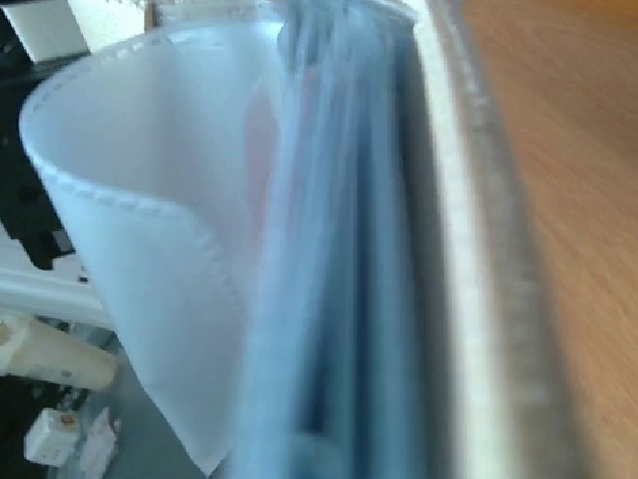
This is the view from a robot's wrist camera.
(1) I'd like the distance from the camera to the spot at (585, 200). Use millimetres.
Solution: 377
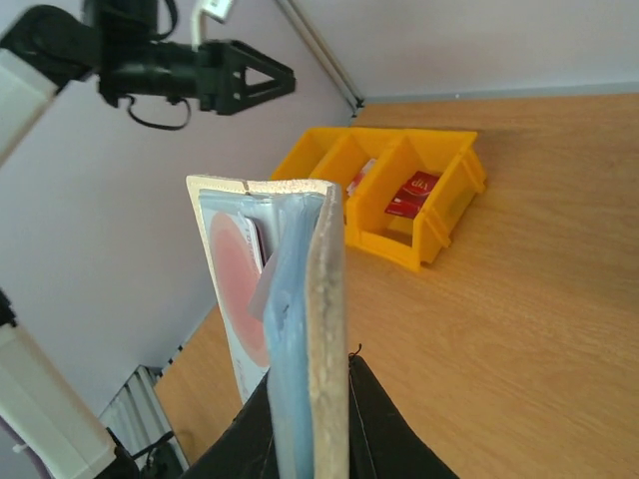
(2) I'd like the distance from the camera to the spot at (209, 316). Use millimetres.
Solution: 728
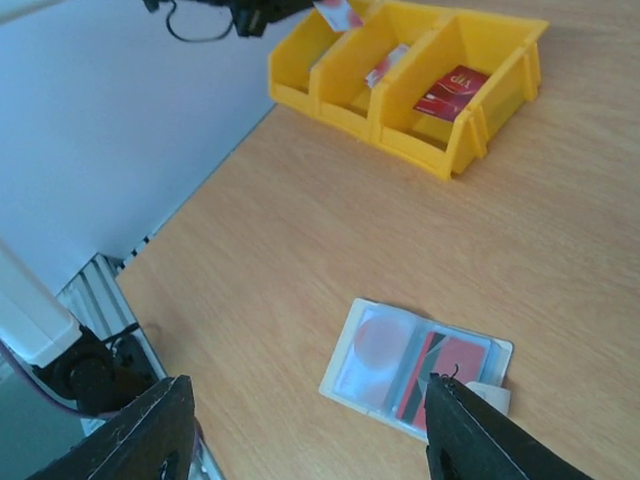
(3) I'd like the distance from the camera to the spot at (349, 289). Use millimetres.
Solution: 485
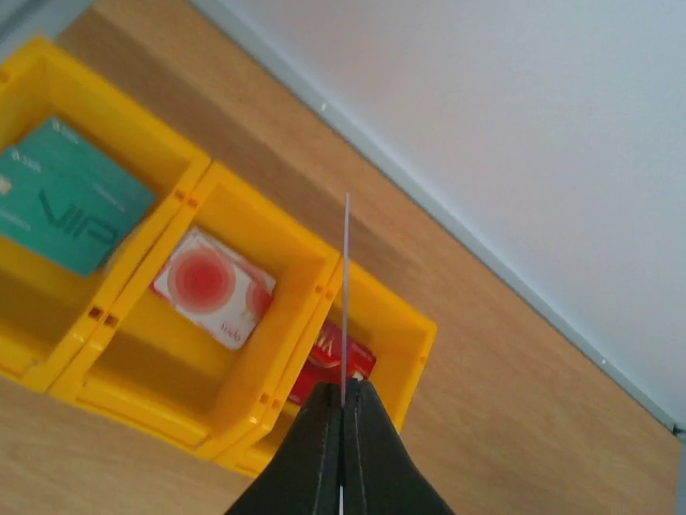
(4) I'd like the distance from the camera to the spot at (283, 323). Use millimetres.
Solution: 321
